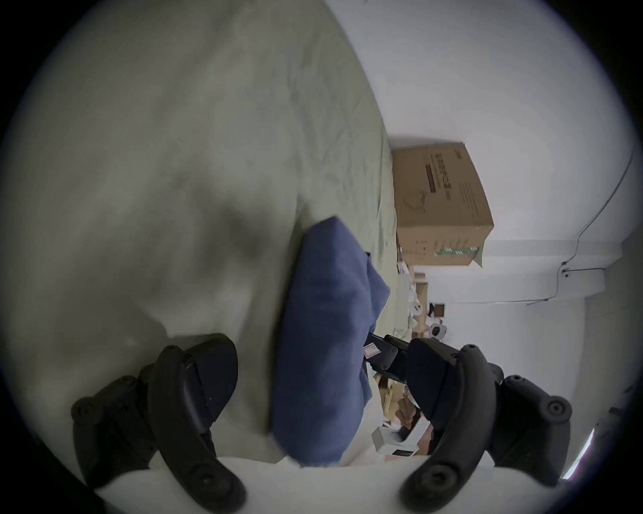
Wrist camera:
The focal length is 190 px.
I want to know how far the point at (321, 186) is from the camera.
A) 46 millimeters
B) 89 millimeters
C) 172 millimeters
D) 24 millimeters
C)

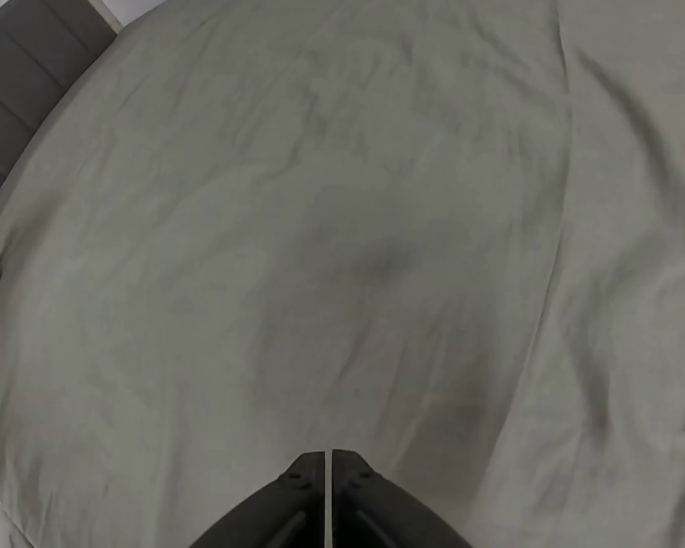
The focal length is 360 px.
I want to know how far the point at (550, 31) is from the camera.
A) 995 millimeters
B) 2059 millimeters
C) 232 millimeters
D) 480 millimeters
C)

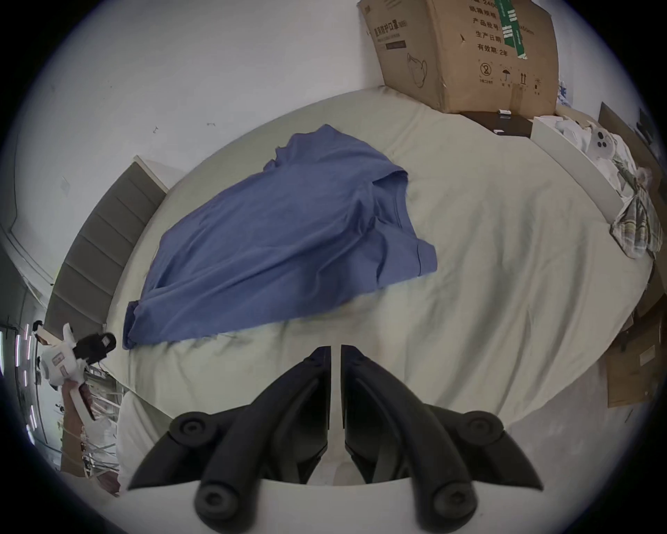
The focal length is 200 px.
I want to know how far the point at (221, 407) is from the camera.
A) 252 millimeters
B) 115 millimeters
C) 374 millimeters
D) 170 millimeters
D)

